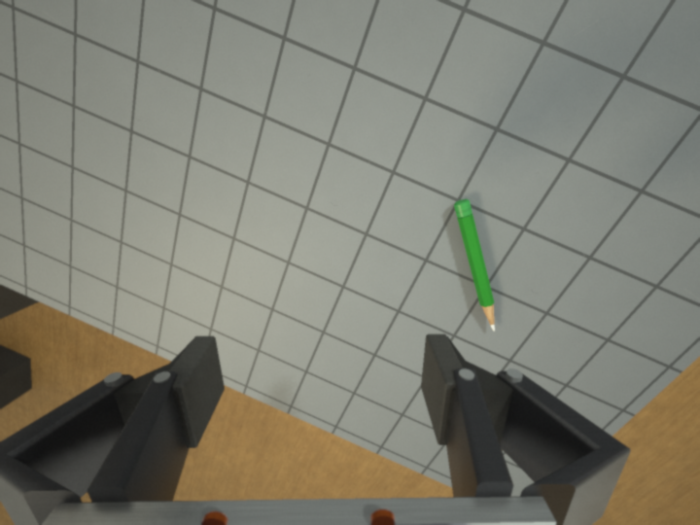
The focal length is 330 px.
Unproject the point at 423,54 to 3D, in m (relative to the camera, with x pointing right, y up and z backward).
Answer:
(0.043, 0.120, -0.190)

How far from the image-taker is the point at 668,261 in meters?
0.206

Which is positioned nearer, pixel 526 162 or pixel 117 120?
pixel 526 162

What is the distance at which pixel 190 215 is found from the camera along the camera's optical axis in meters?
0.255

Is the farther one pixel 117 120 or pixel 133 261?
pixel 133 261

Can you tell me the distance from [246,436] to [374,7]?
1909mm

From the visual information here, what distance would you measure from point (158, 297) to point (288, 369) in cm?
13.2

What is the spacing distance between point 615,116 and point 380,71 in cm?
13.6

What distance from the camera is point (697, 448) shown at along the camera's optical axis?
125.4cm

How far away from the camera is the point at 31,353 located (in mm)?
1754

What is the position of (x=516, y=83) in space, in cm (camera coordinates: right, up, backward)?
(9.5, 10.2, -18.7)

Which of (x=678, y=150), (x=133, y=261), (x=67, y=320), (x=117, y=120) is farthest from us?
(x=67, y=320)

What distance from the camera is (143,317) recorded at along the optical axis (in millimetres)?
303

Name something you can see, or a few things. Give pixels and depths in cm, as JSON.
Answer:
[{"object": "pencil", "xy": [475, 258], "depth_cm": 21.8}]

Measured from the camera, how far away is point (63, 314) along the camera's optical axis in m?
1.603

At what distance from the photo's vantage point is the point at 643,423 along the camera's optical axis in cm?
125.6

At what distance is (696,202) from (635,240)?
35 millimetres

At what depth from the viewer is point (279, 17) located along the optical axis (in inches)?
7.71
